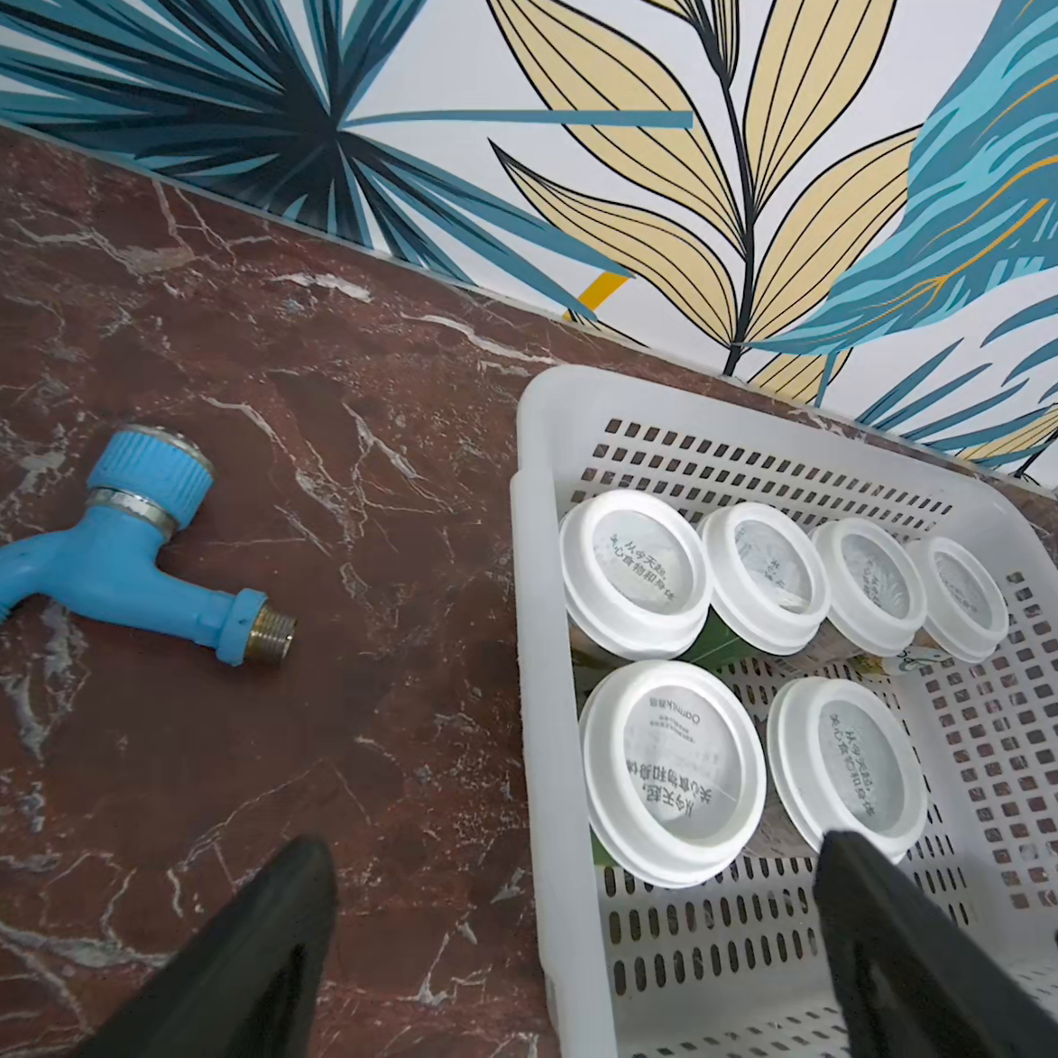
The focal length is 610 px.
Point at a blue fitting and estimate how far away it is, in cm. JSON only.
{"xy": [114, 556], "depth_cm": 22.2}
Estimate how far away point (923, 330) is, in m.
0.546
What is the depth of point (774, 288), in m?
0.496
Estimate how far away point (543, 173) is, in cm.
40.6
